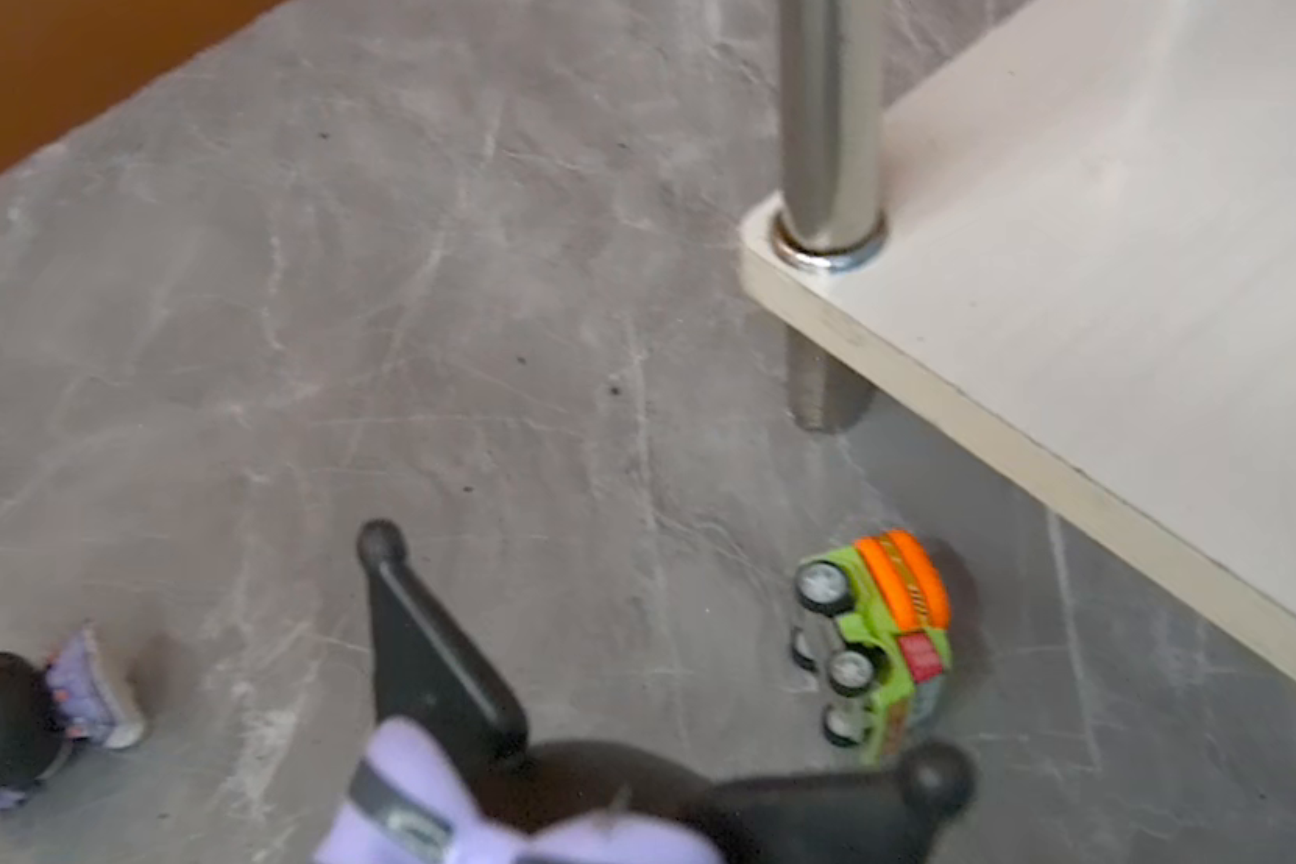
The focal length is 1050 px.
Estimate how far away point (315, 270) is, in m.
0.41
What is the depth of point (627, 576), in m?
0.31
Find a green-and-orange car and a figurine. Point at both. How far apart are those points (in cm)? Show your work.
Green-and-orange car: pixel (874, 610), depth ≈ 25.9 cm
Figurine: pixel (11, 715), depth ≈ 28.5 cm
Offset in the image plane ≈ 22.9 cm
Depth offset = 28.5 - 25.9 = 2.6 cm
Total distance = sqrt(offset in the image plane^2 + depth offset^2) = sqrt(22.9^2 + 2.6^2) = 23.0 cm
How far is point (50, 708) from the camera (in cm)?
29.1
